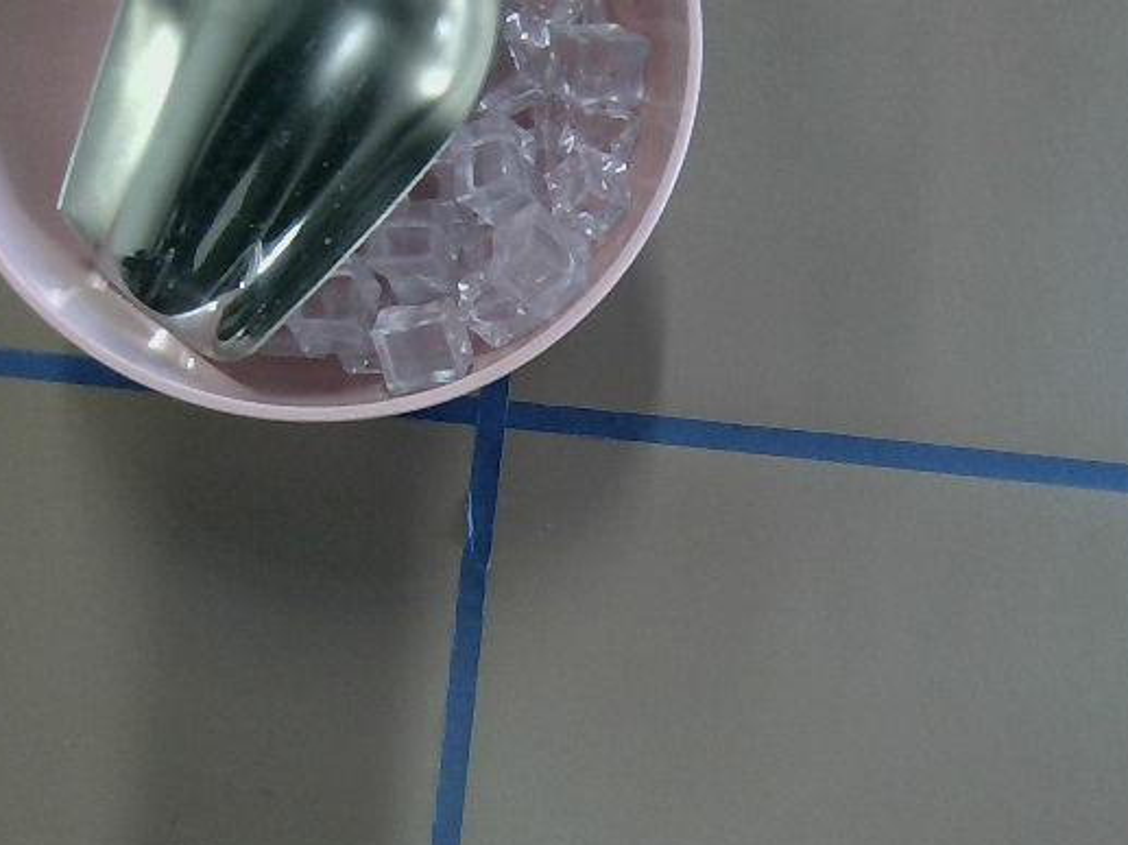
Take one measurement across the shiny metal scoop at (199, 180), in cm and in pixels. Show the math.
True span ≈ 10.3 cm
Edge pixels: (64, 180), (417, 180)
Apparent span = 417 - 64 = 353 px
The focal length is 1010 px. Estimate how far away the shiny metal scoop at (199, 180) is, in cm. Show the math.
Distance from the camera = focal length · true span / apparent span = 1010 · 10.3 / 353 = 29.5 cm
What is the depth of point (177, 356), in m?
0.285
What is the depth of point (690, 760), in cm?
35.5
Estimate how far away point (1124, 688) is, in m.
0.362
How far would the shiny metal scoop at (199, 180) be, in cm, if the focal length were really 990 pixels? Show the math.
Distance from the camera = focal length · true span / apparent span = 990 · 10.3 / 353 = 28.9 cm
